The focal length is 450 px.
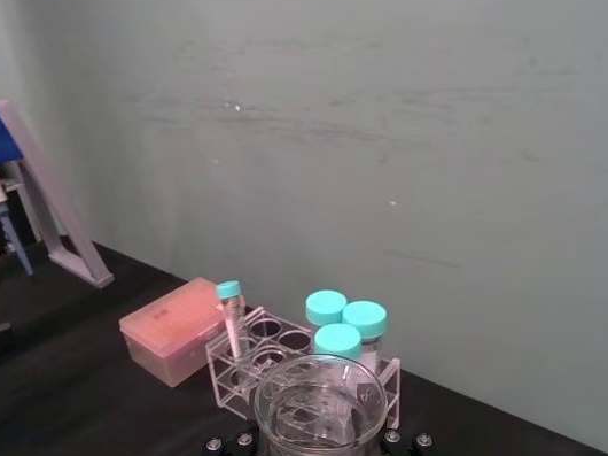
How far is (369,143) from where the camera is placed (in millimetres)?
704

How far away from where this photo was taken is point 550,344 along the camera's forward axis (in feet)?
2.142

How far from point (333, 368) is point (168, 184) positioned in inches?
39.30

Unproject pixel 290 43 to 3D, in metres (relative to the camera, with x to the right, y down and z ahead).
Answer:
(-0.021, -0.291, 0.718)

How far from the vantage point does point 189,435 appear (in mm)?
405

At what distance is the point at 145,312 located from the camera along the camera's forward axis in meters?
0.495

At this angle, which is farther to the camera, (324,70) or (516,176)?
(324,70)

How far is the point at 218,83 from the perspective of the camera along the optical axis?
848 mm

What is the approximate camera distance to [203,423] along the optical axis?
41.8 cm

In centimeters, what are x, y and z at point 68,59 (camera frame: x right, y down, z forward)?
(-60.6, -43.4, 113.6)

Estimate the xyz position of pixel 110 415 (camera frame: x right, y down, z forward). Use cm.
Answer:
(-19.3, 18.7, 43.4)

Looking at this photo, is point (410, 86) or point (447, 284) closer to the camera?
point (410, 86)

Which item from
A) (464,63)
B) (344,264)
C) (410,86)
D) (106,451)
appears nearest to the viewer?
(106,451)

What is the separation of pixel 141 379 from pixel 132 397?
1.00 inches

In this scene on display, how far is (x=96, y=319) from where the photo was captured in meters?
0.581

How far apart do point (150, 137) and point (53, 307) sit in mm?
541

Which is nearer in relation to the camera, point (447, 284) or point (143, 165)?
point (447, 284)

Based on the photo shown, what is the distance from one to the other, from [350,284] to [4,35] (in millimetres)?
1268

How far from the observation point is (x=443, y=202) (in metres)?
0.670

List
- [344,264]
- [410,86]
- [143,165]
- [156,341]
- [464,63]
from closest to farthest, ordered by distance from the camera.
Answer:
[156,341], [464,63], [410,86], [344,264], [143,165]

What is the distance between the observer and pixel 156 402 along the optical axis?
44.5 cm

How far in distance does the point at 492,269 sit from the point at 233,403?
425 mm

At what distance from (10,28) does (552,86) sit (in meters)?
1.398
